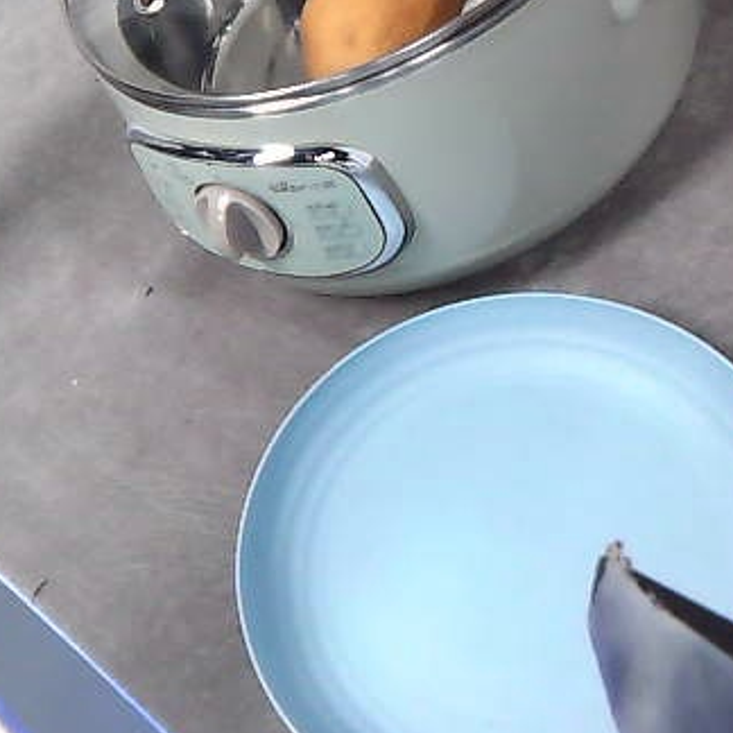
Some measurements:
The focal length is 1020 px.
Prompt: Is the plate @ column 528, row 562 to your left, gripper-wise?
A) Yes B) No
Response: B

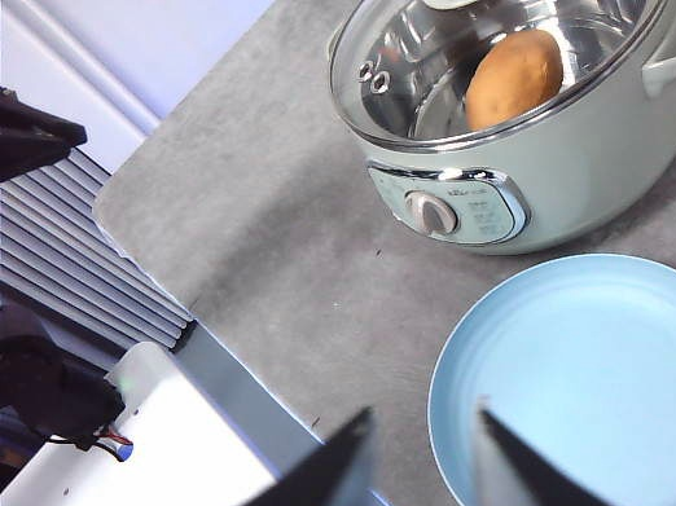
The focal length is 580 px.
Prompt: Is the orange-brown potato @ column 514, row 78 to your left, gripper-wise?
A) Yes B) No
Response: B

